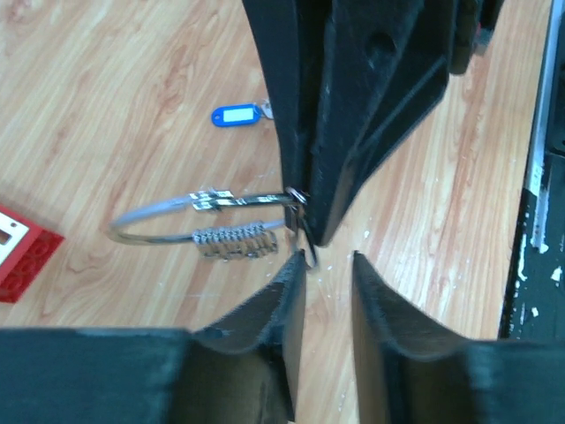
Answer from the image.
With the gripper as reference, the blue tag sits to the left.
